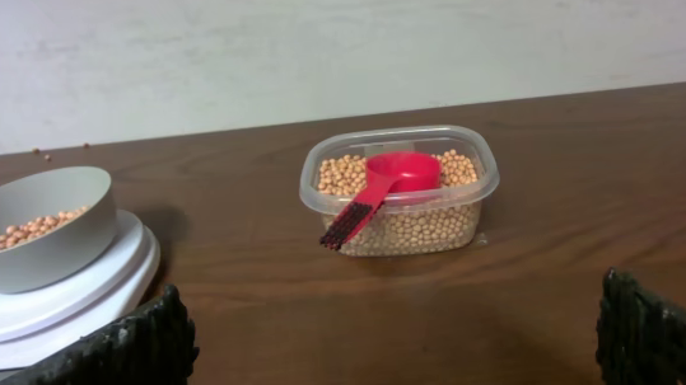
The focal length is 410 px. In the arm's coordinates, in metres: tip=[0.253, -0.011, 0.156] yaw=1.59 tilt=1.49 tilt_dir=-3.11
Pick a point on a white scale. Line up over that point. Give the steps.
White scale: at (36, 320)
Spot straight below the gripper: below the image
Error right in the image ≈ -0.250 m
Error up in the image ≈ 0.127 m
Image right, in the arm's axes = (cos(yaw), sin(yaw)) = (cos(1.59), sin(1.59)) = (-0.019, 1.000)
Image up, in the arm's axes = (-sin(yaw), cos(yaw)) = (-1.000, -0.019)
Move = error right × image right + error up × image up = -0.250 × (-0.019, 1.000) + 0.127 × (-1.000, -0.019) = (-0.122, -0.252) m
New position = tip + move = (0.253, -0.011) + (-0.122, -0.252) = (0.131, -0.263) m
Length of the move = √((-0.122)² + (-0.252)²) = 0.280 m
Lined up to begin with (within 0.02 m)? 0.280 ≥ 0.02, so no
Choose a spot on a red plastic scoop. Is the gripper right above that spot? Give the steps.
Red plastic scoop: at (411, 177)
Spot straight below the gripper: below the image
Error right in the image ≈ 0.012 m
Error up in the image ≈ 0.216 m
Image right, in the arm's axes = (cos(yaw), sin(yaw)) = (cos(1.59), sin(1.59)) = (-0.019, 1.000)
Image up, in the arm's axes = (-sin(yaw), cos(yaw)) = (-1.000, -0.019)
Move = error right × image right + error up × image up = 0.012 × (-0.019, 1.000) + 0.216 × (-1.000, -0.019) = (-0.216, 0.008) m
New position = tip + move = (0.253, -0.011) + (-0.216, 0.008) = (0.037, -0.003) m
Length of the move = √((-0.216)² + 0.008²) = 0.216 m
Lined up (within 0.02 m)? 0.216 ≥ 0.02, so no
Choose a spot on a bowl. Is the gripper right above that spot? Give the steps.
Bowl: at (24, 267)
Spot straight below the gripper: below the image
Error right in the image ≈ -0.256 m
Error up in the image ≈ 0.146 m
Image right, in the arm's axes = (cos(yaw), sin(yaw)) = (cos(1.59), sin(1.59)) = (-0.019, 1.000)
Image up, in the arm's axes = (-sin(yaw), cos(yaw)) = (-1.000, -0.019)
Move = error right × image right + error up × image up = -0.256 × (-0.019, 1.000) + 0.146 × (-1.000, -0.019) = (-0.141, -0.259) m
New position = tip + move = (0.253, -0.011) + (-0.141, -0.259) = (0.112, -0.270) m
Length of the move = √((-0.141)² + (-0.259)²) = 0.295 m
Lined up (within 0.02 m)? 0.295 ≥ 0.02, so no
